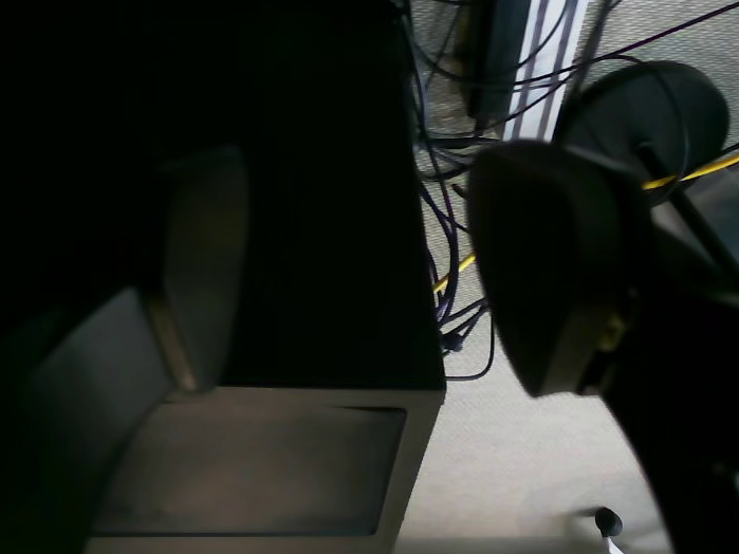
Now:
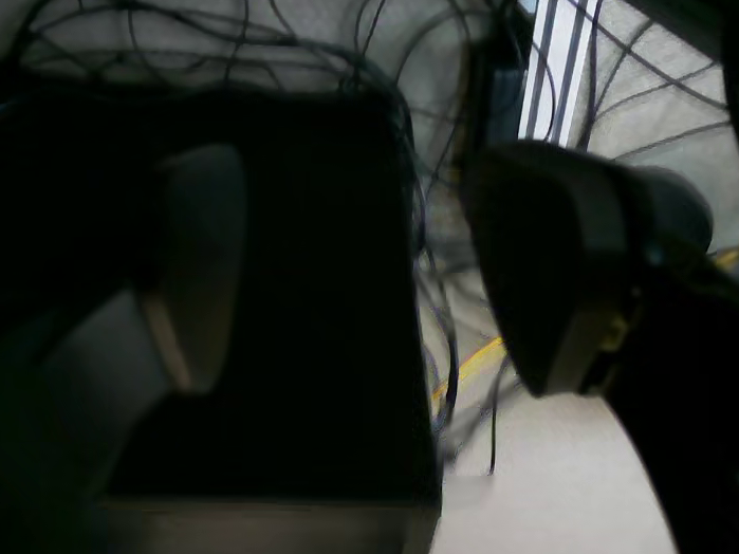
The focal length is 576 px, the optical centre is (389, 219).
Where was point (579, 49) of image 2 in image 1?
out of view
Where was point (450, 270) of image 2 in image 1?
[452, 172]
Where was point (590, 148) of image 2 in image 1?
[603, 42]
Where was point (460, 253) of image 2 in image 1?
[462, 155]
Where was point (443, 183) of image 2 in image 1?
[444, 76]
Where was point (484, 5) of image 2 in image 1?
out of view
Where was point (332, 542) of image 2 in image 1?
[327, 438]
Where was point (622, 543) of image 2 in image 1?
[608, 444]
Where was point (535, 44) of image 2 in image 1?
out of view
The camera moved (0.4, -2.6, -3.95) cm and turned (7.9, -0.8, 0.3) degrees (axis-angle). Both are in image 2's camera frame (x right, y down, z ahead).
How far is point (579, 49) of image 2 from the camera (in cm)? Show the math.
Match in image 1: out of view, so can't triangulate
Depth by eye ≈ 61.2 cm
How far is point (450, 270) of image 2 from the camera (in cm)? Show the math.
Match in image 1: (452, 172)
Lens distortion: small
Without the rotation = (452, 172) rotated by (-7.9, 0.8, -0.3) degrees = (460, 251)
Disparity in y = 251 − 270 = -19 px
Pixels from centre = 251 − 219 = 32 px
Depth = (focal length × move down − pixels from centre × move ahead) ÷ disparity = (576 × (-2.6) − 32 × (-3.95)) ÷ (-19) = (-1497.6 − (-126.4)) ÷ (-19) = -1371.2 ÷ (-19) = 72.2 cm
